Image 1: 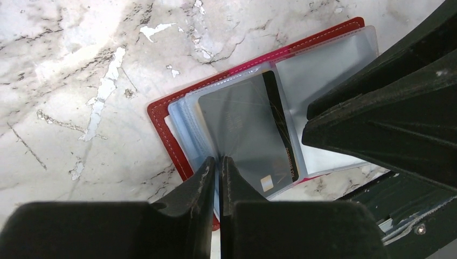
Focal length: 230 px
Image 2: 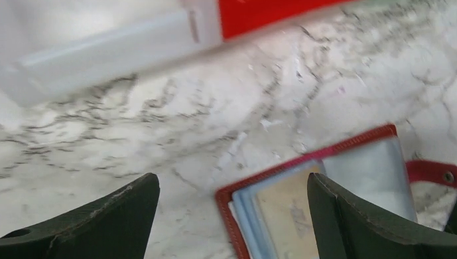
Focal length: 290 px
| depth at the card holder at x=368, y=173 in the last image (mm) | 228 |
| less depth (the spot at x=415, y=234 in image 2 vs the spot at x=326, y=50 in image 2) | spot at x=415, y=234 in image 2 |
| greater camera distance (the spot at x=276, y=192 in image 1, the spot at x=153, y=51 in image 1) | spot at x=276, y=192 in image 1 |
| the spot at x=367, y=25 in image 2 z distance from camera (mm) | 233 |
